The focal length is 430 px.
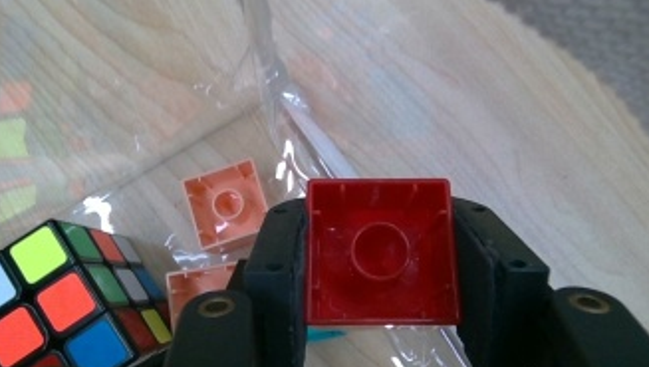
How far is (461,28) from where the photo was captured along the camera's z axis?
0.743ft

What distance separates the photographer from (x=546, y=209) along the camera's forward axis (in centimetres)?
20.4

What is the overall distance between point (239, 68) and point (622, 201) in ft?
0.656

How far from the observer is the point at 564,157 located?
0.690 ft

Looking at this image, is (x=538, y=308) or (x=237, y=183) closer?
(x=538, y=308)

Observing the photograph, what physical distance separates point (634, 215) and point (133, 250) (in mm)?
237

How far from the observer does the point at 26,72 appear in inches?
8.47

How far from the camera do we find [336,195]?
9.7 centimetres

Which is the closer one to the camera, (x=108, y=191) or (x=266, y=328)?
(x=266, y=328)

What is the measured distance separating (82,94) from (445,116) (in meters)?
0.178

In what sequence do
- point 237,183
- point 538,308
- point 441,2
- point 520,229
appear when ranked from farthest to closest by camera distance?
point 441,2
point 520,229
point 237,183
point 538,308

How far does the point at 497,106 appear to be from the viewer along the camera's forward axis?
216 millimetres

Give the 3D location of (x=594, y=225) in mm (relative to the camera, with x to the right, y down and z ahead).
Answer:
(131, 20, 202)

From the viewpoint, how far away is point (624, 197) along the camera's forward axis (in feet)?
0.676

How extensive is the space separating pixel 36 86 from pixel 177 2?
79mm

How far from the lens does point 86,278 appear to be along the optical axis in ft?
0.453

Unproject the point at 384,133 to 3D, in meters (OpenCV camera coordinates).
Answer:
(0.029, -0.024, 0.212)

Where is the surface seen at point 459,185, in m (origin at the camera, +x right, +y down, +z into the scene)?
(0.065, 0.001, 0.206)

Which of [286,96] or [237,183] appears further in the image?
[286,96]

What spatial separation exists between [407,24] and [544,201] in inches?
4.44

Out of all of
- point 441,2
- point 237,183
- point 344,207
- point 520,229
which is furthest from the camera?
point 441,2

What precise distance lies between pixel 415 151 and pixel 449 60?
2.09 inches

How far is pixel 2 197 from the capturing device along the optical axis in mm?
200
